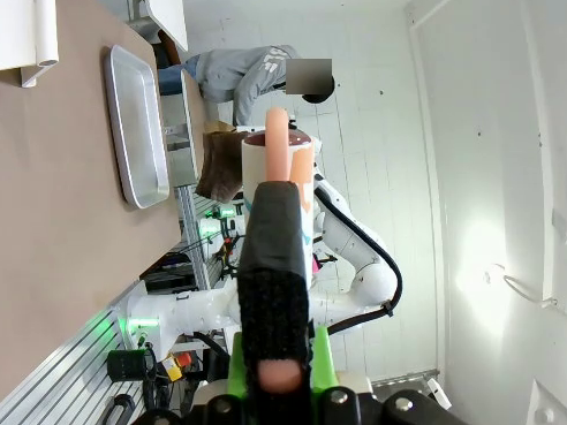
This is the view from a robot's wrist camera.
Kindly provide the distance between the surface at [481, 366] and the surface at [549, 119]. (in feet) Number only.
8.0
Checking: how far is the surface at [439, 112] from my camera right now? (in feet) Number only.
12.1
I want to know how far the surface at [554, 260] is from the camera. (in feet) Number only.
7.3
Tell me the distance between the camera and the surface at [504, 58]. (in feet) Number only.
8.0
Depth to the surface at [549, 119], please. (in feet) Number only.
6.9
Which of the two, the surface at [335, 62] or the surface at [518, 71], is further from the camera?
surface at [335, 62]
